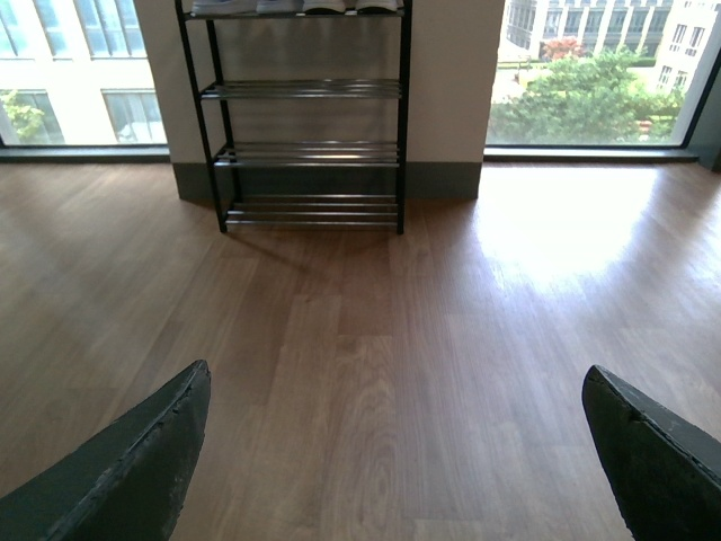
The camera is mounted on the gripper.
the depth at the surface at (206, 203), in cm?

Roughly 139.3 cm from the viewpoint.

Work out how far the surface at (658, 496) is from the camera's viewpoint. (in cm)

7.7 cm or so.

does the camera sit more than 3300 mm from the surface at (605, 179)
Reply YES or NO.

NO

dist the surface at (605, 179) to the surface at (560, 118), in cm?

That's roughly 28.7 cm.

